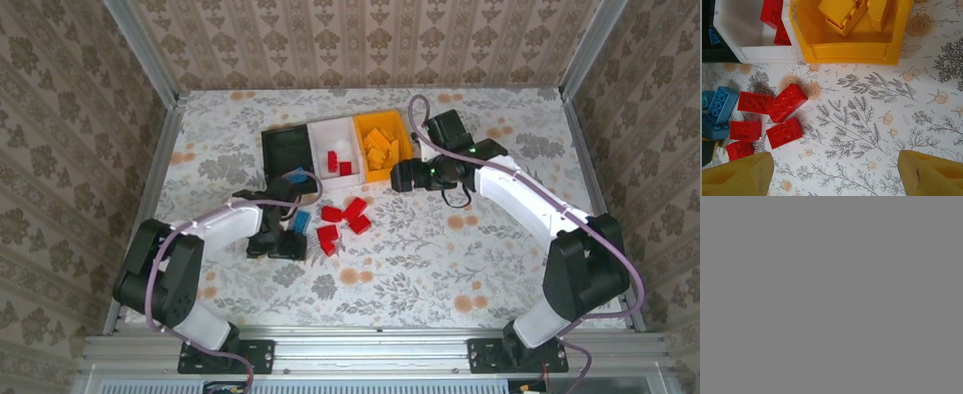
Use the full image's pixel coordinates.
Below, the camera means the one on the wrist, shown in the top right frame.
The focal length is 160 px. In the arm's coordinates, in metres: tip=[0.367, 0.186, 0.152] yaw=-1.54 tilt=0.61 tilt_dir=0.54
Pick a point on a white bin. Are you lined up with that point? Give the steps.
White bin: at (755, 54)
Spot straight below the gripper: (865, 130)
Offset right in the picture: about -0.157 m
Offset up in the picture: about 0.116 m
Picture right, in the arm's axes = (cos(yaw), sin(yaw)) = (cos(-1.54), sin(-1.54)) = (0.031, -1.000)
Picture up, in the arm's axes = (-sin(yaw), cos(yaw)) = (1.000, 0.031)
Move = offset right * picture right + offset up * picture up = -0.157 * (0.031, -1.000) + 0.116 * (1.000, 0.031) = (0.111, 0.161) m
Goal = tip + move = (0.367, 0.186) + (0.111, 0.161) = (0.478, 0.347) m
Distance to move = sqrt(0.111^2 + 0.161^2) = 0.196 m
Lined up (within 0.02 m)? 0.196 >= 0.02, so no
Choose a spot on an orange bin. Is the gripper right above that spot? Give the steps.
Orange bin: at (849, 52)
Spot straight below the gripper: (865, 130)
Offset right in the picture: about -0.011 m
Offset up in the picture: about 0.098 m
Picture right, in the arm's axes = (cos(yaw), sin(yaw)) = (cos(-1.54), sin(-1.54)) = (0.031, -1.000)
Picture up, in the arm's axes = (-sin(yaw), cos(yaw)) = (1.000, 0.031)
Move = offset right * picture right + offset up * picture up = -0.011 * (0.031, -1.000) + 0.098 * (1.000, 0.031) = (0.098, 0.014) m
Goal = tip + move = (0.367, 0.186) + (0.098, 0.014) = (0.465, 0.200) m
Distance to move = sqrt(0.098^2 + 0.014^2) = 0.099 m
Lined up (within 0.02 m)? 0.099 >= 0.02, so no
